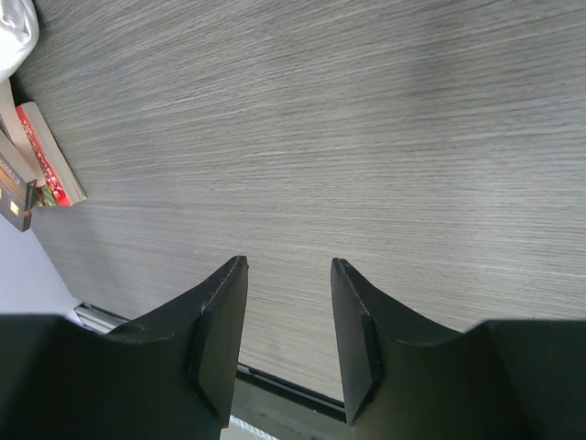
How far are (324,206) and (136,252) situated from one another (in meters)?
0.312

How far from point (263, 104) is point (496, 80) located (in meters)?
0.147

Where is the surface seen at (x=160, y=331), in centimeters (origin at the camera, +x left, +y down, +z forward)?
(2.6, 2.2, 7.0)

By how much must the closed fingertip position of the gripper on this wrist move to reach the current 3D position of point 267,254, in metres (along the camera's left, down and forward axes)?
(0.022, 0.014, 0.183)

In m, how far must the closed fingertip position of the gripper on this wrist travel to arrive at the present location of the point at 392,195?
0.116

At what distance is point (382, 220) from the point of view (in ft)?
0.822

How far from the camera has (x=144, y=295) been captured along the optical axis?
0.528m

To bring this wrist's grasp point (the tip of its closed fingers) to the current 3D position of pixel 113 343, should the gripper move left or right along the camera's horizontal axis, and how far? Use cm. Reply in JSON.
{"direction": "left", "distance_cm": 2.0}

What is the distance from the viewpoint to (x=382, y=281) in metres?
0.277

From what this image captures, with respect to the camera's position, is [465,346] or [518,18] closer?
[465,346]

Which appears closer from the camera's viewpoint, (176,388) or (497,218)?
(176,388)

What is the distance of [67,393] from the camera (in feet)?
0.124

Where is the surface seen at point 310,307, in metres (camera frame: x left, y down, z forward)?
(-0.015, 0.082, 0.337)

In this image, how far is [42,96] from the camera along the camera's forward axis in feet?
1.347

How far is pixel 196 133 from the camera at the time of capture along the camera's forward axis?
306 mm

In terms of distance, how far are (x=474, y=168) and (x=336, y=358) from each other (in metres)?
0.235

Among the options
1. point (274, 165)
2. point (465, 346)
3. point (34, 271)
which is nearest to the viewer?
point (465, 346)

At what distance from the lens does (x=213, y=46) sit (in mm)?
254

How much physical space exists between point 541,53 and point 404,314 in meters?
0.152

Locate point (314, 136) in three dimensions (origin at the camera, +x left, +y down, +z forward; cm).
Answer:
(-1.4, -5.7, 24.7)

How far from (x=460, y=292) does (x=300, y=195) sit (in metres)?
0.133

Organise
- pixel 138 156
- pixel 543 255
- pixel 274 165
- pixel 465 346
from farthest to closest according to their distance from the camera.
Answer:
pixel 138 156 > pixel 274 165 > pixel 543 255 > pixel 465 346

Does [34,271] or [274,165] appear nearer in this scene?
[274,165]

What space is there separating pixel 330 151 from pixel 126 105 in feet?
0.705

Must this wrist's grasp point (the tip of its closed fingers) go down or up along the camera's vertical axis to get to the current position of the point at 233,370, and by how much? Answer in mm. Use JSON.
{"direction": "down", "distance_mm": 31}

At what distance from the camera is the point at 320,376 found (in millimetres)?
383

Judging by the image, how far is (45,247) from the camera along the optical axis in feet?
2.190
